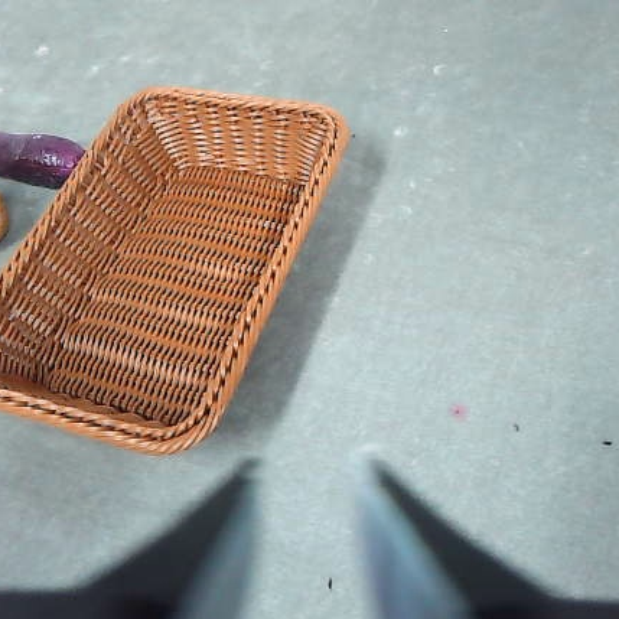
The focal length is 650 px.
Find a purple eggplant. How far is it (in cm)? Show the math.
Pixel: (38, 159)
Edge pixels: (9, 177), (16, 135)
Span in the image = sqrt((16 - 9)^2 + (177 - 135)^2) = 43 px
Physical span: about 3.6 cm
Depth = focal length * physical span / span in the image = 650 * 3.6 / 43 = 54.4 cm
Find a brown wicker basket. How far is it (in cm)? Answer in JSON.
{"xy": [114, 331], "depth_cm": 46.9}
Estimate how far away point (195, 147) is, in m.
0.535
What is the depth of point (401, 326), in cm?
45.1
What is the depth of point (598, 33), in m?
0.576
